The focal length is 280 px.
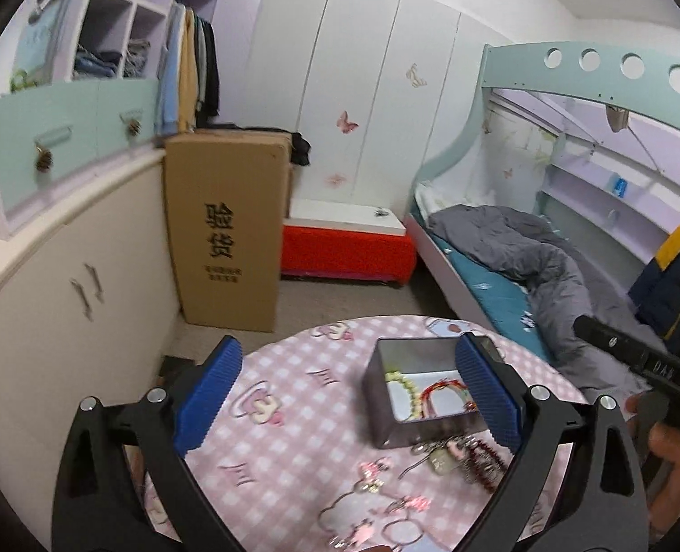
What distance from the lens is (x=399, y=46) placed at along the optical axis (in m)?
1.139

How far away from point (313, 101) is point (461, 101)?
0.908m

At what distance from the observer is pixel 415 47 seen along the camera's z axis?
3.746 ft

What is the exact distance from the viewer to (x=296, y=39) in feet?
3.510

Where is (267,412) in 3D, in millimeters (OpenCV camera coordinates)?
(-72, 135, 245)

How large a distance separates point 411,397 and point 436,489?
0.367ft

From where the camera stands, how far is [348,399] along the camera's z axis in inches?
10.81

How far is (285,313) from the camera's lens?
136.3 cm

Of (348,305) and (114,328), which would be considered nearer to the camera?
(114,328)

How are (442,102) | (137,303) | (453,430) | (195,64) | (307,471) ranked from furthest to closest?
(442,102), (195,64), (137,303), (453,430), (307,471)

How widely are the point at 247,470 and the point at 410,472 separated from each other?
14.8 cm

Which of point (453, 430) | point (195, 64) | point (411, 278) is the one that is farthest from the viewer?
point (411, 278)

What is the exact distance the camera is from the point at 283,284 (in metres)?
1.544

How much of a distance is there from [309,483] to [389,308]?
1372 mm

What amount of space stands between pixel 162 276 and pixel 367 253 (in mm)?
1027

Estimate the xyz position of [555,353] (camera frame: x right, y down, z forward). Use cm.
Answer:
(71.8, 27.4, 70.1)

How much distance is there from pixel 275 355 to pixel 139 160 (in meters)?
0.862

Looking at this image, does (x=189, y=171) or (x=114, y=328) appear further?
(x=189, y=171)

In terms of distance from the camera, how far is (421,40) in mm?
1112

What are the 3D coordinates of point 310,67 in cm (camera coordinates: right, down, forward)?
(-17.1, -111.7, 118.3)

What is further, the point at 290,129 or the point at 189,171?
the point at 290,129

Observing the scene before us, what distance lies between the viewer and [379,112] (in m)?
1.380

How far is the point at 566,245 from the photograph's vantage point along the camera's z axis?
119.5 centimetres
